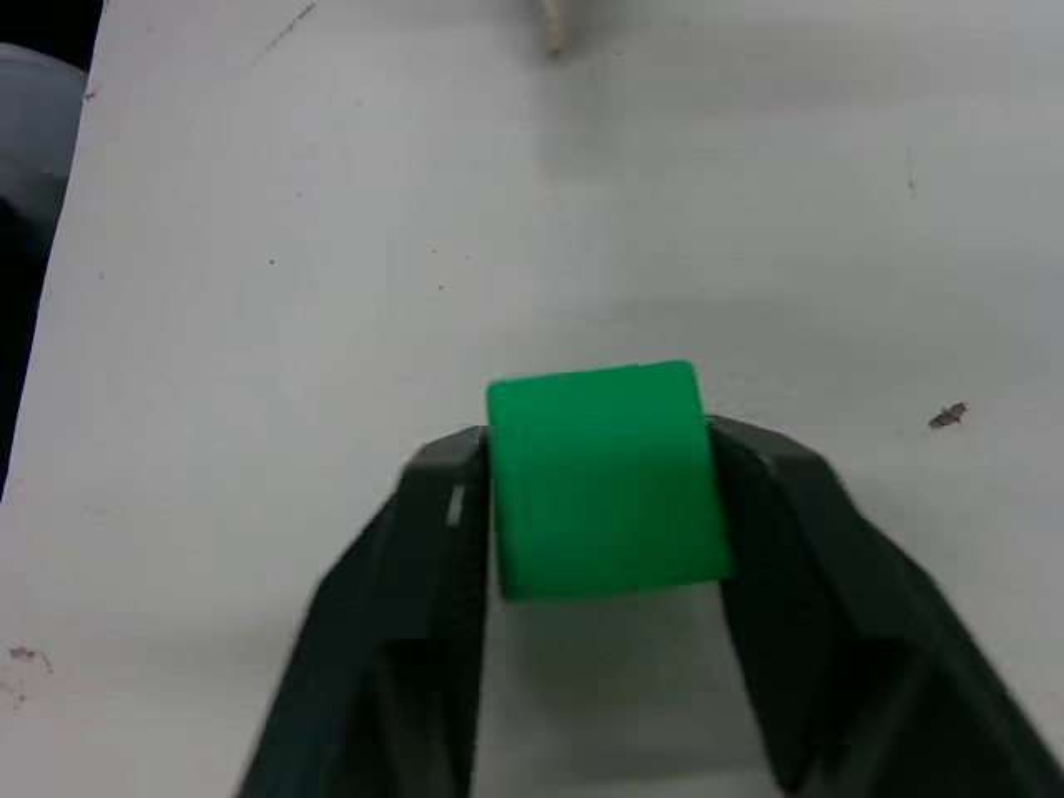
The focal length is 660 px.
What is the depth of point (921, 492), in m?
0.103
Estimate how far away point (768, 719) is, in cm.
7.2
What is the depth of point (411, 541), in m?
0.066
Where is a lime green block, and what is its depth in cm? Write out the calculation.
Location: (607, 502)
Edge pixels: (594, 372), (619, 593)
Apparent span = √((619 − 594)² + (593 − 372)²) = 222 px
Actual span ≈ 2.8 cm
Distance = focal length × actual span / apparent span = 660 × 2.8 / 222 = 8.3 cm
